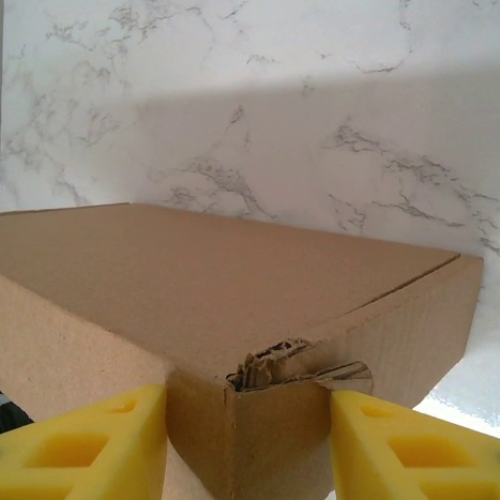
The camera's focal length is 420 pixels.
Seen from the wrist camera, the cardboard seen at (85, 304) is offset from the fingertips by 48 mm to the left.
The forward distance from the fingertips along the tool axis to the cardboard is 33 mm.
